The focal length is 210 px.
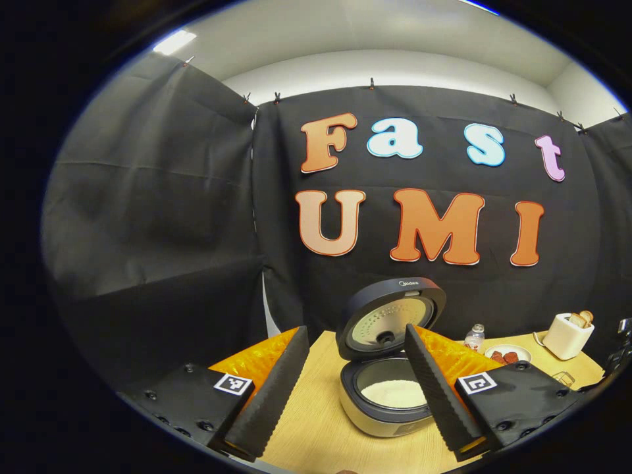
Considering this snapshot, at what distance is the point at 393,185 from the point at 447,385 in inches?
31.46

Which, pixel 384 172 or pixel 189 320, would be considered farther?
pixel 384 172

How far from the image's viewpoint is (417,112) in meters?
0.689

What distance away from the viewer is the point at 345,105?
32.09 inches

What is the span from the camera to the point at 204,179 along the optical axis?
29.27 inches

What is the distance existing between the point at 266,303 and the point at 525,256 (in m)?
1.273

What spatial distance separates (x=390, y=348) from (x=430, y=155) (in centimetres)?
77.9

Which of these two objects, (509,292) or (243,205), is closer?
(509,292)

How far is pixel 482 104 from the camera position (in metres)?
0.551

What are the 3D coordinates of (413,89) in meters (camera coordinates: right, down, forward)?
(0.417, -0.811, 0.681)

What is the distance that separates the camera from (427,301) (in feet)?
1.116

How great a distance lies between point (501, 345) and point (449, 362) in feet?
2.690

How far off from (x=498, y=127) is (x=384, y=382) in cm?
116.6

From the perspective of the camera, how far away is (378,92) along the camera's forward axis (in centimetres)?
74.9

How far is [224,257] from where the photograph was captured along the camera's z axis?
2.720ft

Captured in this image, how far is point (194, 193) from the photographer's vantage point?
2.299ft

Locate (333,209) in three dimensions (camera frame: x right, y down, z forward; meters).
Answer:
(0.070, -0.128, 0.858)

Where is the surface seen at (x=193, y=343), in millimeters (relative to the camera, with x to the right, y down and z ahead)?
(-493, 445, 606)

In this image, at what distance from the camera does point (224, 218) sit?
2.793ft

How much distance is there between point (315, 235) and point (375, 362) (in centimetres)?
63.6

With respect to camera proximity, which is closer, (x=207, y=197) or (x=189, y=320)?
(x=189, y=320)
